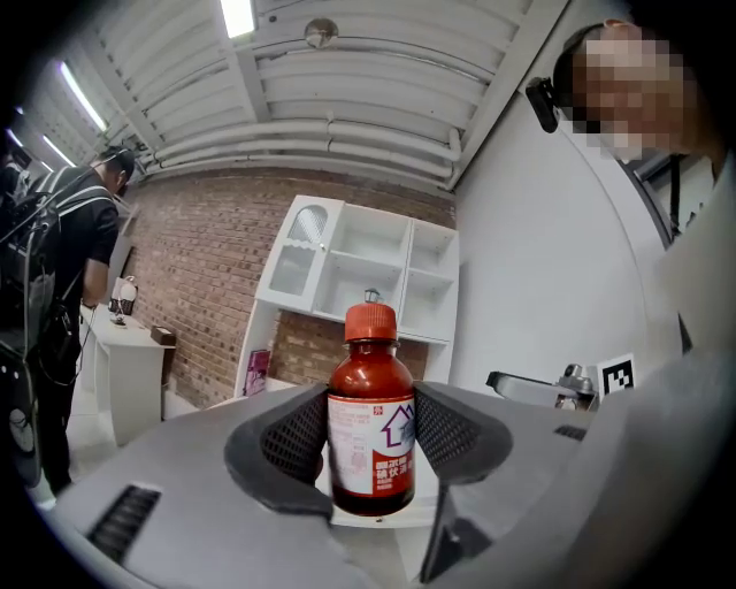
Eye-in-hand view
Q: Could you estimate how far the bottle @ (370, 427) is from the camera? Use centimeters.
A: about 8.3 cm
Q: How far is the surface at (492, 185) away from the bottle @ (370, 427)? Use centimeters.
A: about 141.1 cm
Q: Which sits closer to the camera, the surface at (215, 368) or the surface at (351, 453), in this frame?
A: the surface at (351, 453)
Q: distance camera the surface at (346, 165)
Use centimeters.
A: about 134.9 cm
Q: Roughly how far is the surface at (351, 453) from the surface at (215, 368) in the actual scene? Use centimeters.
A: about 141.4 cm
Q: How far from the surface at (337, 244) is the surface at (346, 165)? Use centimeters.
A: about 93.4 cm
